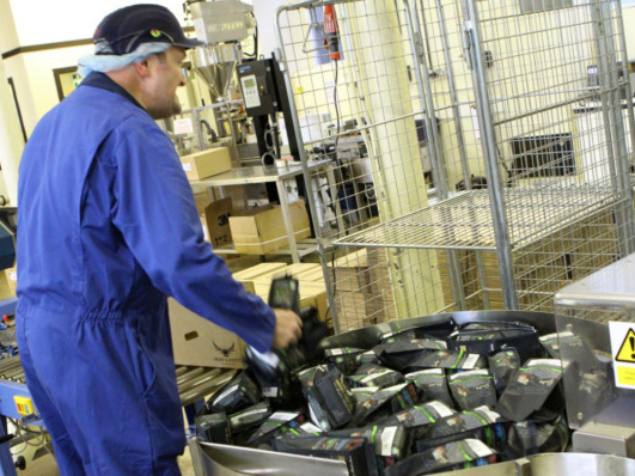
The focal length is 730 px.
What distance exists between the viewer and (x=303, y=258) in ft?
20.7

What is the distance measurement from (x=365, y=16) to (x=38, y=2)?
29.3 ft

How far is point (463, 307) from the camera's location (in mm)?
2949

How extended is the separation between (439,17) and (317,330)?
59.1 inches

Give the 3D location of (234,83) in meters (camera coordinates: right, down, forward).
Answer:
(-0.89, -1.67, 7.84)

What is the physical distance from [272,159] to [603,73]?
452 cm

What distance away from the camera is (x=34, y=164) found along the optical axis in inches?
70.0

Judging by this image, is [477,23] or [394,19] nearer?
[477,23]

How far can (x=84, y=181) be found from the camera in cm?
162

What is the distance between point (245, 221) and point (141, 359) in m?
4.24

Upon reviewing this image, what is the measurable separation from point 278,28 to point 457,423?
4.66 ft

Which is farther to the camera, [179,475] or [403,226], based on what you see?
[403,226]

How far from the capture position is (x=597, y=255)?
8.60 ft

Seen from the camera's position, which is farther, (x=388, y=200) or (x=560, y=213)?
(x=388, y=200)

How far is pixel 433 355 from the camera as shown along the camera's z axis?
182cm

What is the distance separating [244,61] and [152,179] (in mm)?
5317

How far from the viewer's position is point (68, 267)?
166 cm

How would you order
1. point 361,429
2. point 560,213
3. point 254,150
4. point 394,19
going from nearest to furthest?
point 361,429
point 560,213
point 394,19
point 254,150

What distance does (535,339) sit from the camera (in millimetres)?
1700

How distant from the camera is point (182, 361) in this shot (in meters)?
2.36

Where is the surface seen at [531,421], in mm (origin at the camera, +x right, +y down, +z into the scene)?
(413, 355, 1413)

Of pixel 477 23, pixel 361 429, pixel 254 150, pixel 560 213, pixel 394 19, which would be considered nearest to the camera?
pixel 361 429

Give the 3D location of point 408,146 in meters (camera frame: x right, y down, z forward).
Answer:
(0.38, -0.38, 3.04)
